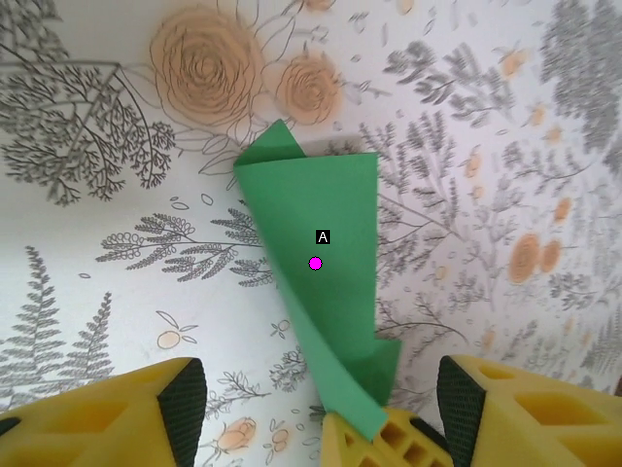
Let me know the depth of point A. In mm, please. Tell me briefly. The camera is 172 millimeters from point A.
